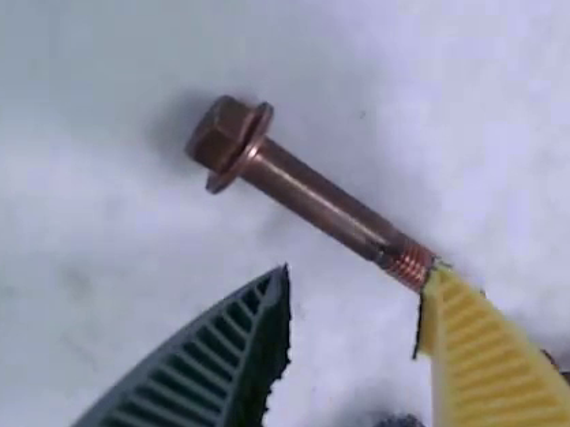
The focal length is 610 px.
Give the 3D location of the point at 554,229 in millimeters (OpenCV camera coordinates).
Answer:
(61, 4, 137)

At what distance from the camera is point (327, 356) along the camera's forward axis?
156mm

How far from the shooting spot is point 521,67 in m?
0.121

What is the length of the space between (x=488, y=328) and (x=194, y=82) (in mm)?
75

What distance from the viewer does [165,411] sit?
0.092 meters

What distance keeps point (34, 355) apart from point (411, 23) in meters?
0.121

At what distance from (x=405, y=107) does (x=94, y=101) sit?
6.4cm

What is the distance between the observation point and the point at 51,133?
0.134 m

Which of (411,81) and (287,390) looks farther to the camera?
(287,390)

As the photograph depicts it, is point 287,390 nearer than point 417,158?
No

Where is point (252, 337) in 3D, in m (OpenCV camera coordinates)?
(-0.005, 0.021, 0.106)

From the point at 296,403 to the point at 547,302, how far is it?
69 millimetres

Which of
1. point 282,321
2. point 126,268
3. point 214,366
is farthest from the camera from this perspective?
point 126,268

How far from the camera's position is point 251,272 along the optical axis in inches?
5.77

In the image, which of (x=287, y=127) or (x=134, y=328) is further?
(x=134, y=328)

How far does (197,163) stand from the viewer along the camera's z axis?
0.443ft

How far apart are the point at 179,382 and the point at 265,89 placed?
6.1 cm

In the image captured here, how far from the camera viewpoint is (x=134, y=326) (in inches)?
6.12

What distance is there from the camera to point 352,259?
14.3 cm

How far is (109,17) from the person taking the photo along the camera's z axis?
0.122 metres

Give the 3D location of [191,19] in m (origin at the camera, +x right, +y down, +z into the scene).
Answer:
(-0.018, -0.038, 0.121)

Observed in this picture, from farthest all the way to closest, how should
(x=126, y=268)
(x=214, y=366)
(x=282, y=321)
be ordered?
1. (x=126, y=268)
2. (x=282, y=321)
3. (x=214, y=366)
